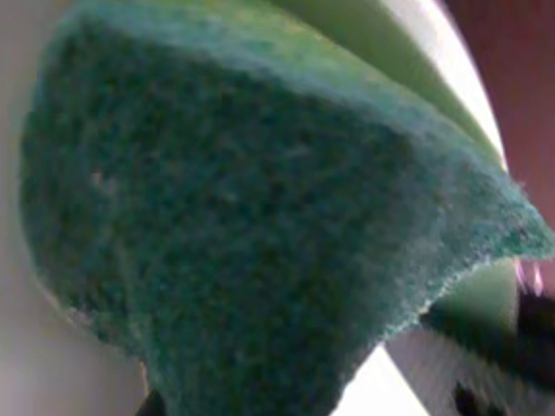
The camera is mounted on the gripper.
Input: If I'm looking through this camera, how far away is the dark green sponge at pixel [241, 220] (meters)?
Output: 0.074m.
